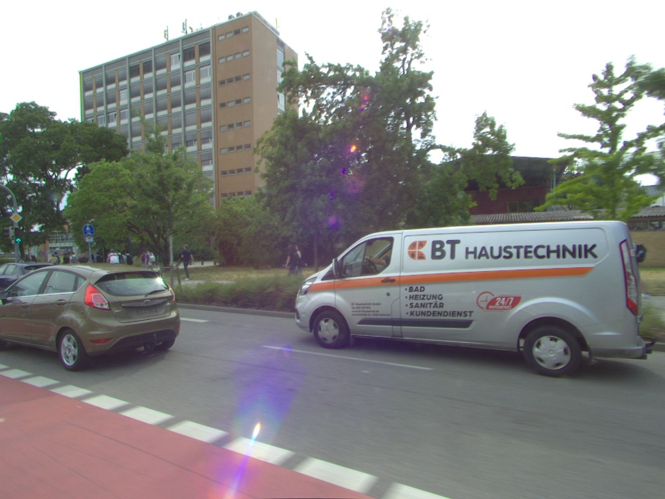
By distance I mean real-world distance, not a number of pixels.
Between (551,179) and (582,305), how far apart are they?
46.4 metres

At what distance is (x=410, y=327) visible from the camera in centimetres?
623

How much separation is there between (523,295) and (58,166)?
5510 centimetres

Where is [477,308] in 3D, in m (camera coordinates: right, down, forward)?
(2.03, 0.79, 5.84)

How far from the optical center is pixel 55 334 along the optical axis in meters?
5.56

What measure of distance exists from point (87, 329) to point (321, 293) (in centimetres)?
359

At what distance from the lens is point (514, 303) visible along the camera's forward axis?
5.61 meters

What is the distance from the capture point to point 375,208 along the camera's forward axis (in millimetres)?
19085

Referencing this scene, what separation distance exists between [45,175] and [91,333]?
62.1m

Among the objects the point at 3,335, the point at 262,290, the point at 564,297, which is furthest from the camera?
the point at 262,290

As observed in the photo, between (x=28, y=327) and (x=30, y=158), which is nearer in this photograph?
(x=28, y=327)

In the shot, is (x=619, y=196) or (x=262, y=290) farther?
(x=619, y=196)

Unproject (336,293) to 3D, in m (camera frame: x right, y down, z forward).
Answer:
(0.05, 0.72, 6.94)

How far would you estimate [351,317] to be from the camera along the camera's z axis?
6.84 meters

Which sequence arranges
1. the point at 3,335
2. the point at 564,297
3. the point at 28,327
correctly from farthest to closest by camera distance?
1. the point at 3,335
2. the point at 28,327
3. the point at 564,297

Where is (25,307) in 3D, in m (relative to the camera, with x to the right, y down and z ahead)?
(-4.71, 0.85, 5.96)

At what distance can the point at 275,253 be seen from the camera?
29.5 metres

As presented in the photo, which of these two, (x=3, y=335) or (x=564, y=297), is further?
(x=3, y=335)

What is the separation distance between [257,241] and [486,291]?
23171 mm

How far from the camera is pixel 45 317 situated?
5.64 metres

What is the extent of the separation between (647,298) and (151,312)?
633 cm

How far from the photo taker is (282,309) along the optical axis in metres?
11.0

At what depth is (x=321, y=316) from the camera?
7128 mm
